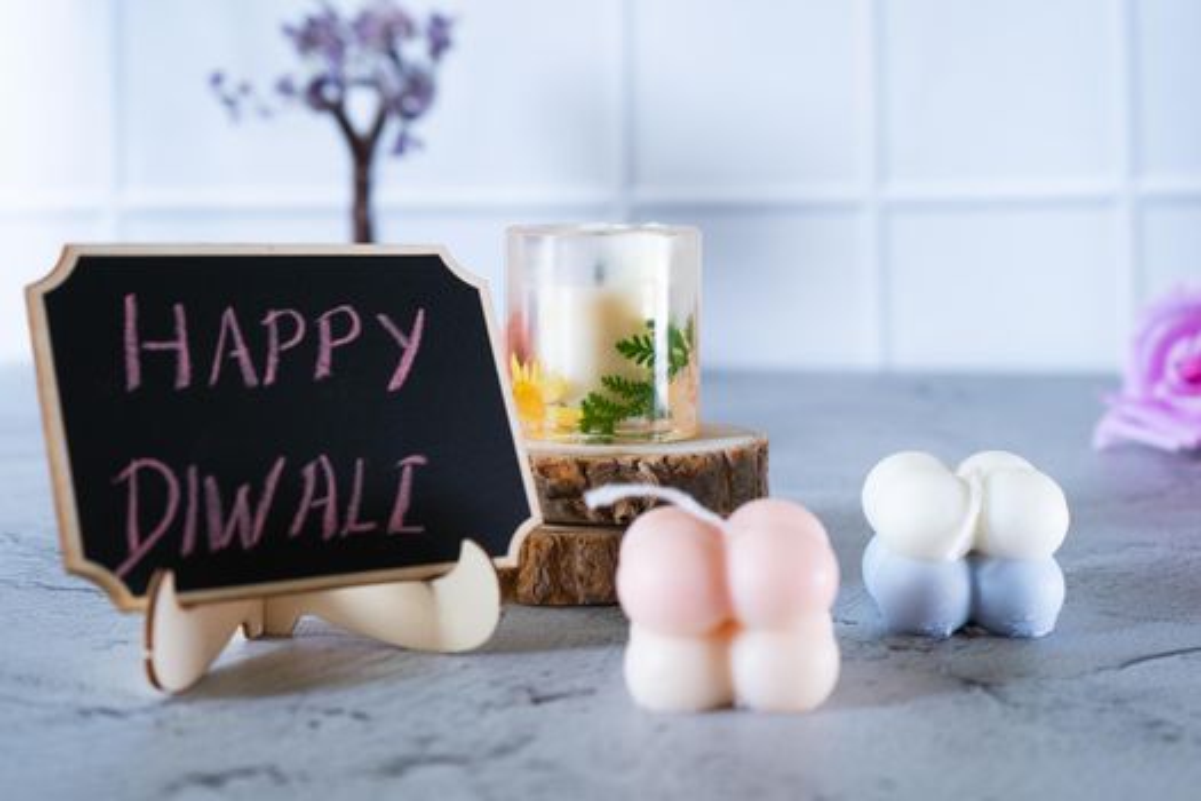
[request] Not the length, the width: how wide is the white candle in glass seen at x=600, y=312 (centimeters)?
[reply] 3.6 centimeters
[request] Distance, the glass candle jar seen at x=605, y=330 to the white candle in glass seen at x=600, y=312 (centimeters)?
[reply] 0.5 centimeters
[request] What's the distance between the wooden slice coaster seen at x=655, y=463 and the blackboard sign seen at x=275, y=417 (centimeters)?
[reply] 10.9 centimeters
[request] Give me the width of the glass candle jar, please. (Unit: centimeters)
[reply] 5.4 centimeters
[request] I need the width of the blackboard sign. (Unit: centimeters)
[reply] 11.9 centimeters
